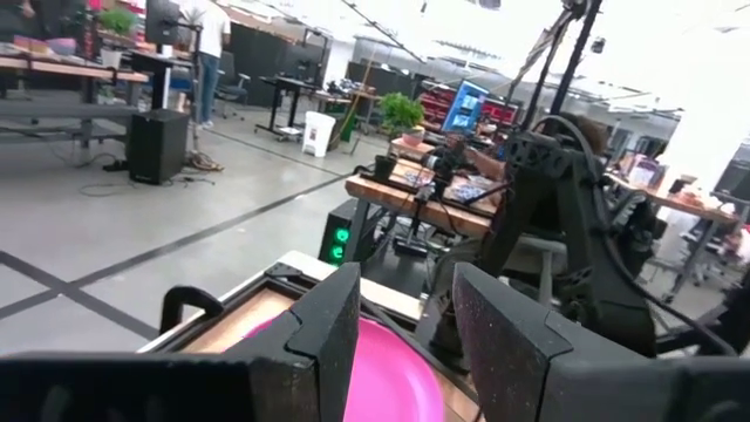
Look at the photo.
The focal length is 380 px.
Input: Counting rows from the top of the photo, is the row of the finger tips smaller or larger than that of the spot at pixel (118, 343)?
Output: smaller
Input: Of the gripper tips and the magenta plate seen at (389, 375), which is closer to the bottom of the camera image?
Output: the magenta plate seen at (389, 375)
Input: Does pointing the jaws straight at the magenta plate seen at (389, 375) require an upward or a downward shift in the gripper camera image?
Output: down
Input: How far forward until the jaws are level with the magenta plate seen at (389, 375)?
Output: 22.0 cm
